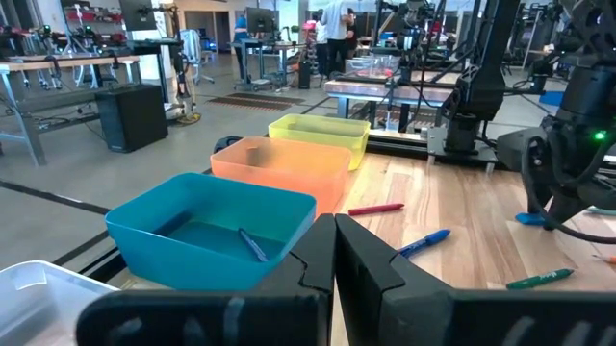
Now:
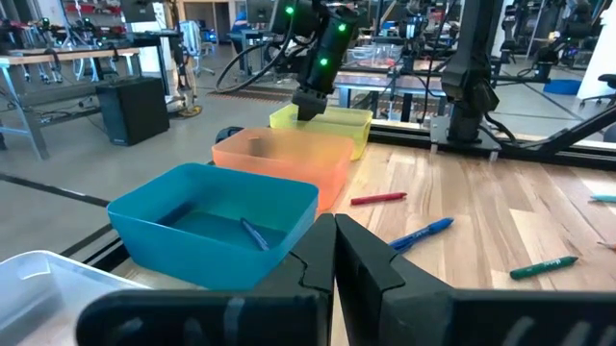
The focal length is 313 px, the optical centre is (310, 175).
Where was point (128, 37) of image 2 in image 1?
[128, 44]
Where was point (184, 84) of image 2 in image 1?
[183, 91]
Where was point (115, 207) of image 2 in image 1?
[113, 216]
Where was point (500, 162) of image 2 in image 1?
[496, 174]
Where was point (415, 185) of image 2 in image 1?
[412, 196]
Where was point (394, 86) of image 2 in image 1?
[391, 96]
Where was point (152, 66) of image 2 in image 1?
[152, 74]
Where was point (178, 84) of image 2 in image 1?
[177, 91]
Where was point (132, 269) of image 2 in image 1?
[128, 279]
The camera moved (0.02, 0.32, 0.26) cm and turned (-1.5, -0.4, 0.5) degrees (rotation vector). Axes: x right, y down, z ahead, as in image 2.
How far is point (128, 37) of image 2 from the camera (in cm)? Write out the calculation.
In image 1: (128, 44)
Lens distortion: small
Corrected for the turn = (128, 44) rotated by (1.5, 0.4, -0.5) degrees = (128, 36)
Parallax in y = 36 - 37 = -1 px, too small to triangulate
Depth by eye ≈ 349.2 cm
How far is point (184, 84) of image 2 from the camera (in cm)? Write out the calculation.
In image 1: (183, 91)
Lens distortion: small
Corrected for the turn = (183, 91) rotated by (1.5, 0.4, -0.5) degrees = (184, 84)
Parallax in x = 184 - 184 = 0 px, too small to triangulate
Depth by eye ≈ 449.5 cm
